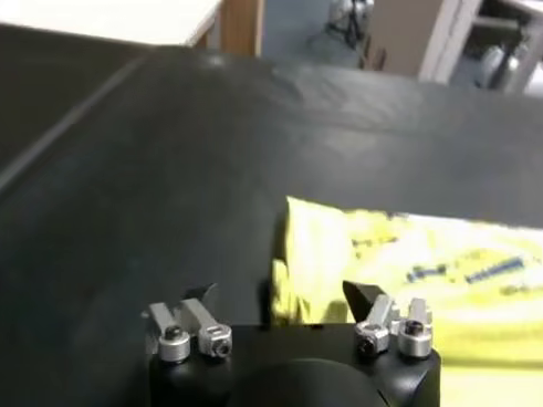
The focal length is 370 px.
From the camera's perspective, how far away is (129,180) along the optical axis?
342 mm

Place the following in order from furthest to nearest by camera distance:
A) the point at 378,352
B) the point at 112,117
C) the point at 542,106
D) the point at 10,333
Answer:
the point at 542,106 → the point at 112,117 → the point at 10,333 → the point at 378,352

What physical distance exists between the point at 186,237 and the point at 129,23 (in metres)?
0.614

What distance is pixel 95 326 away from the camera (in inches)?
8.98

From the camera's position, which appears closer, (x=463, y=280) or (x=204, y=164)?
(x=463, y=280)

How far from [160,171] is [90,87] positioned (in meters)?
0.212

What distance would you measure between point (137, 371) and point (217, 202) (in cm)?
16.0

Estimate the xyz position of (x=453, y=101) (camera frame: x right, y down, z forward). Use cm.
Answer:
(28.1, -15.7, 55.9)

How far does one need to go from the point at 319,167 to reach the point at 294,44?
10.448ft

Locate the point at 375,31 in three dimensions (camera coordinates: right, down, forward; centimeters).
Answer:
(47.2, -78.1, 164.8)

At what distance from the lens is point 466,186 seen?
39.5 centimetres

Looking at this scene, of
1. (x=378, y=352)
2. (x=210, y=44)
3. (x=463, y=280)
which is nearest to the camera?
(x=378, y=352)

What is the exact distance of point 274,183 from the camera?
0.363 m

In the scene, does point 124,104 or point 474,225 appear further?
point 124,104

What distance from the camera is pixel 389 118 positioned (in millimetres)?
494

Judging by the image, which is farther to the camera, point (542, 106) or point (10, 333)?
point (542, 106)

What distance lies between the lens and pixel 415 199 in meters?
0.367

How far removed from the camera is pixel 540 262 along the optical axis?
11.13 inches

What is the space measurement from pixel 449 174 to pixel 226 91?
1.007ft

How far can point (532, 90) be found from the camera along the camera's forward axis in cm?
253.1

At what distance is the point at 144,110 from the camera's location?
1.465 feet

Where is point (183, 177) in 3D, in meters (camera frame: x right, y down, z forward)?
(-0.087, -0.025, 0.356)

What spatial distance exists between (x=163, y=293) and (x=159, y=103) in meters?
0.291
